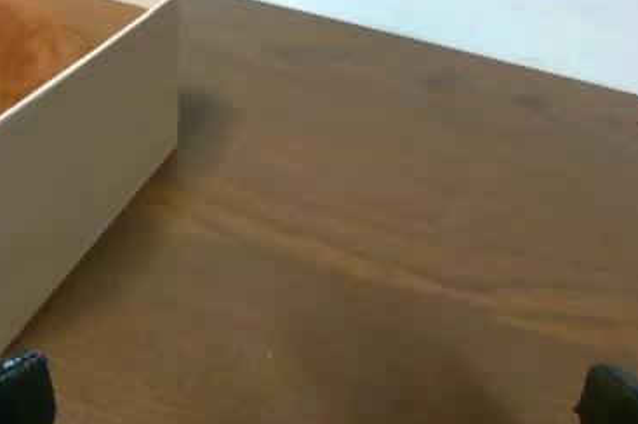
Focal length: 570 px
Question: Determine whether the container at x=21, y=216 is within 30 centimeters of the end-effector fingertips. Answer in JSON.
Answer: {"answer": true}

